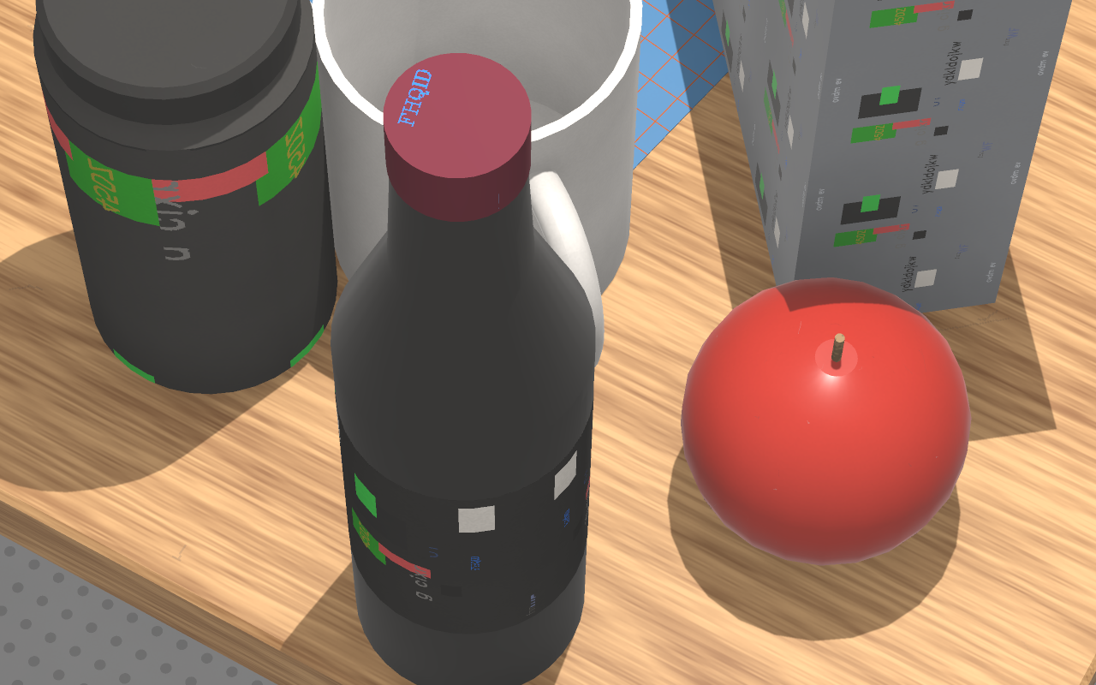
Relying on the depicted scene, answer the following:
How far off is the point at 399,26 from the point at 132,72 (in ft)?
0.467

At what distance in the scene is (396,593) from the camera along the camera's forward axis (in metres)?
0.828

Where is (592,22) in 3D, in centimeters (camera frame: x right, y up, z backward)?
(1.2, 8.5, -89.9)

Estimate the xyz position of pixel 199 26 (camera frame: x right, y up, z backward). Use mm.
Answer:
(-82, 74, -791)

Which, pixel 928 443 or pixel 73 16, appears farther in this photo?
pixel 928 443

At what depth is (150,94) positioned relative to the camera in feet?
2.572

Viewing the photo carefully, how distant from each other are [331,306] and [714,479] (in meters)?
0.125

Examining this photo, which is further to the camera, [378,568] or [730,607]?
[730,607]

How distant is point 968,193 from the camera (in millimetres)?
873

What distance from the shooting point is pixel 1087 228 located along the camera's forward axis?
941mm

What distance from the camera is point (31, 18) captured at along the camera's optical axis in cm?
97.1

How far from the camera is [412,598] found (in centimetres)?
82.5

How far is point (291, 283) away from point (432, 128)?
20.0cm

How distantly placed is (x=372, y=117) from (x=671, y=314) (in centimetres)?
12.9

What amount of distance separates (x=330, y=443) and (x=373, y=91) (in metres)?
0.099

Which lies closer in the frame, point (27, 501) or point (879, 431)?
point (879, 431)

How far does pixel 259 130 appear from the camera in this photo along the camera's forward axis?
805mm

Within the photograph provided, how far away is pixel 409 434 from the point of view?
2.460 feet

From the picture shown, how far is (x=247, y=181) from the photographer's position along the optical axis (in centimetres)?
82.0

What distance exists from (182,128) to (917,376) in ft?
0.636

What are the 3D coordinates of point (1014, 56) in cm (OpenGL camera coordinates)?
(11.3, 6.9, -81.8)
